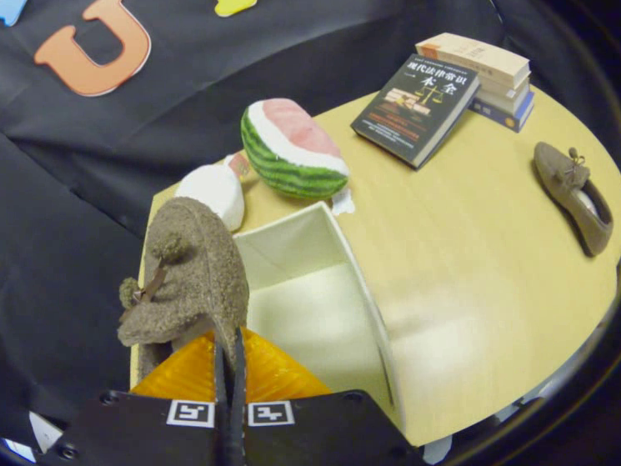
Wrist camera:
1. Next: depth of the surface at <172, 106> minus depth of the open storage box at <320, 298>.
About 19.6cm
2. Next: depth of the surface at <212, 142> minus depth of the surface at <273, 69>.
About 12.2cm
3. Next: depth of the surface at <392, 149> minus depth of the surface at <440, 317>.
About 15.6cm
4. Depth of the surface at <295, 79> from the viewer?
About 61.5cm
5. What depth would a depth sensor at the camera report for the surface at <69, 282>?
About 58.5cm
6. What is the distance between the surface at <172, 106> and the open storage box at <320, 298>, measured point to point?
About 65.2cm
